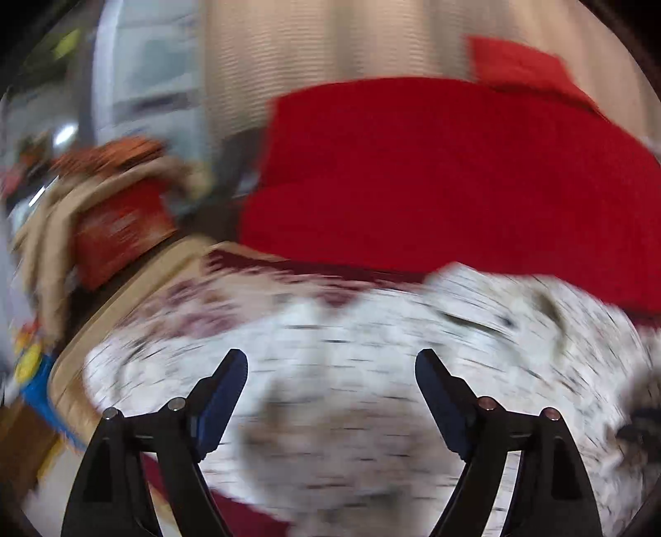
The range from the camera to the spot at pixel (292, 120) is 0.636 metres.
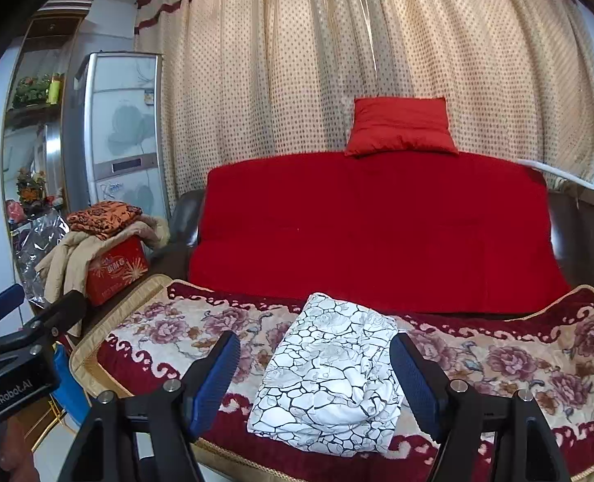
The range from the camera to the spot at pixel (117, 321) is 0.717 metres.
